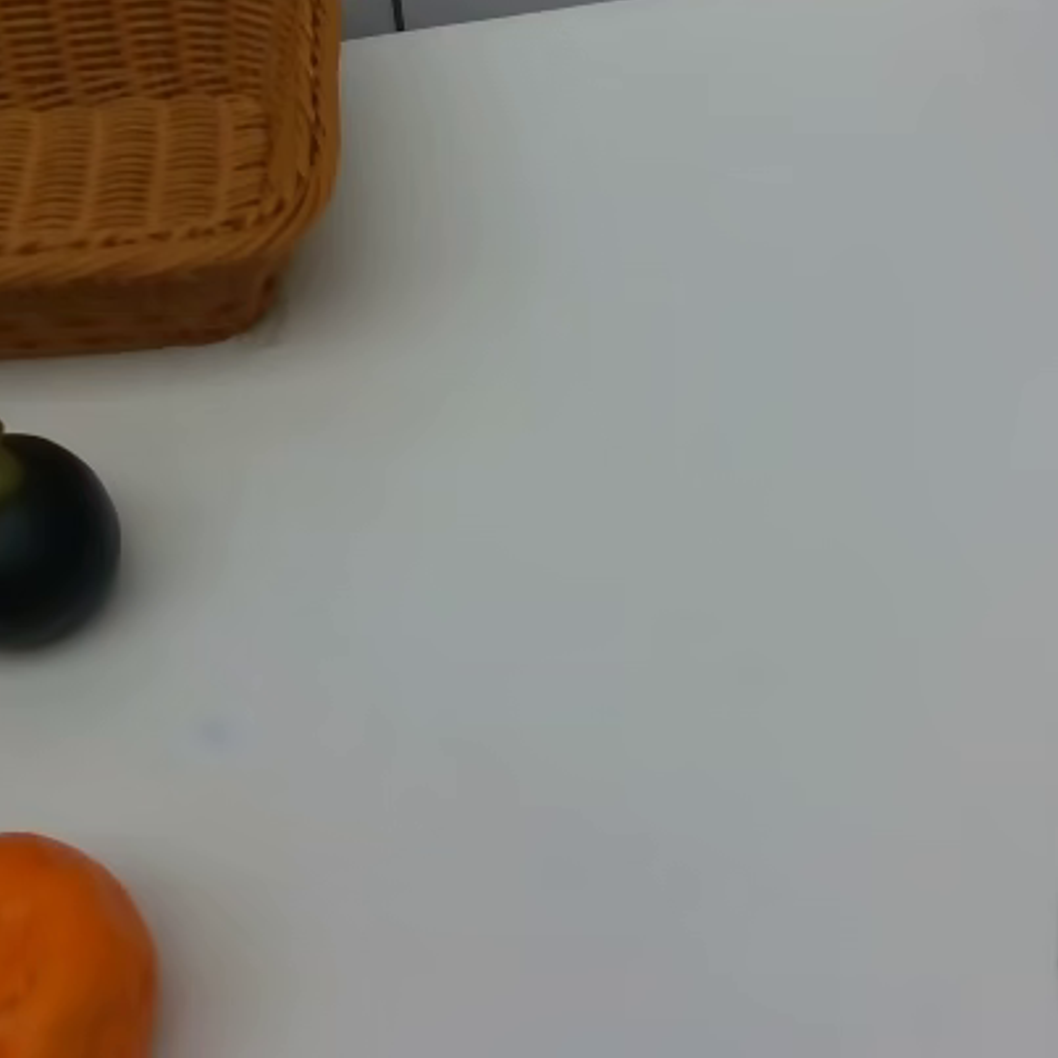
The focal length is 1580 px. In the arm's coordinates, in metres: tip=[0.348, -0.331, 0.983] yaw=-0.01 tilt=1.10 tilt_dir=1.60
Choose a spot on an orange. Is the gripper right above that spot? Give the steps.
Orange: at (38, 951)
Going straight down, the gripper lands: below the image
Gap right in the image: about -0.114 m
Gap up in the image: about 0.091 m
Image right, in the arm's axes = (cos(yaw), sin(yaw)) = (cos(-0.01), sin(-0.01)) = (1.000, -0.010)
Image up, in the arm's axes = (-sin(yaw), cos(yaw)) = (0.010, 1.000)
Move = gap right * image right + gap up * image up = -0.114 * (1.000, -0.010) + 0.091 * (0.010, 1.000) = (-0.113, 0.092) m
New position = tip + move = (0.348, -0.331) + (-0.113, 0.092) = (0.235, -0.239) m
Length of the move = sqrt((-0.113)^2 + 0.092^2) = 0.146 m
Lined up (within 0.02 m)? 0.146 >= 0.02, so no
